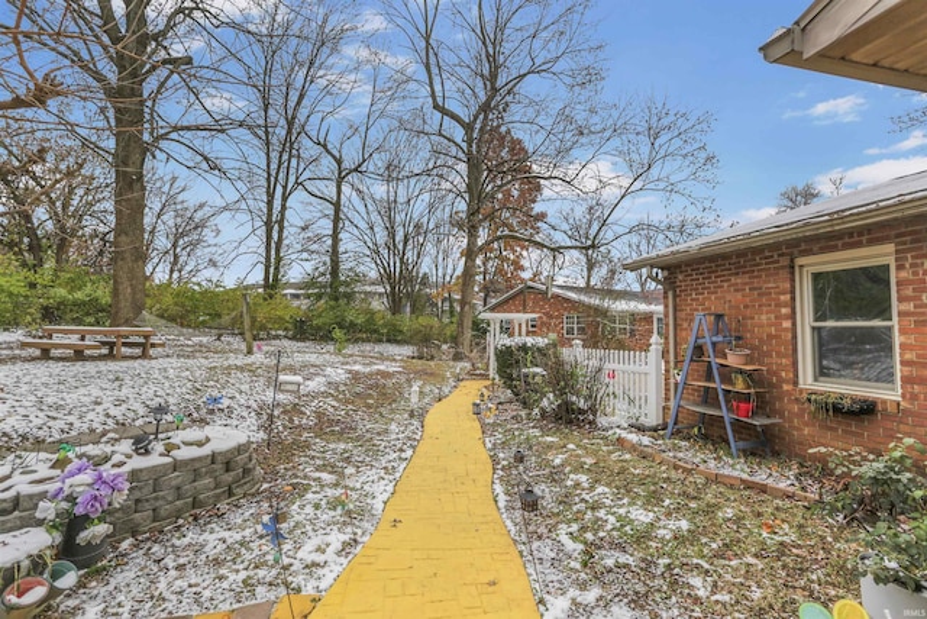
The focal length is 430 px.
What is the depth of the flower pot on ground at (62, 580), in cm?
225.6
